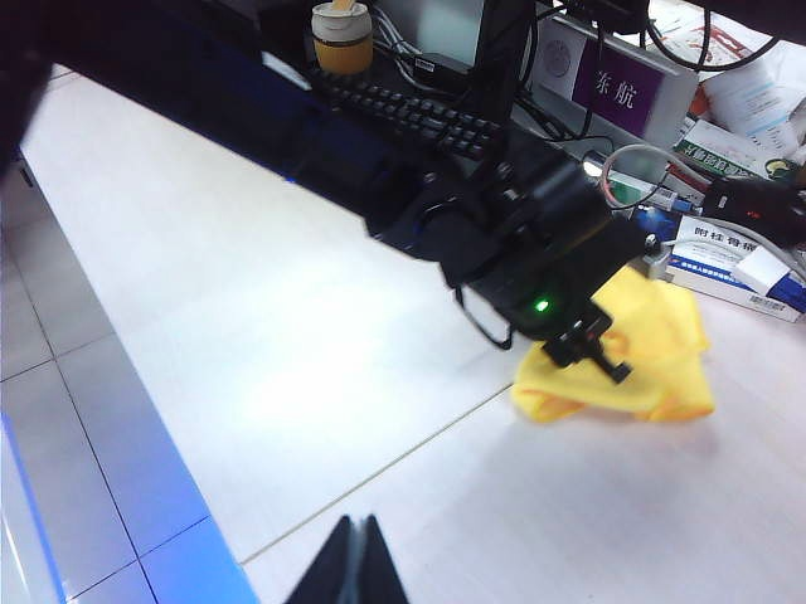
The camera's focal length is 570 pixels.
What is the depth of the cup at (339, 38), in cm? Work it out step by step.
Real size ≈ 8.2 cm
Opposite edges: (314, 38), (372, 38)
Size in pixels = 372 - 314 = 58 px
Distance from the camera = focal length * real size / size in pixels = 570 * 8.2 / 58 = 80.6 cm
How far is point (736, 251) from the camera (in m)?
0.614
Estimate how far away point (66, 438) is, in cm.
134.2
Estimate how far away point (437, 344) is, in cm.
55.0
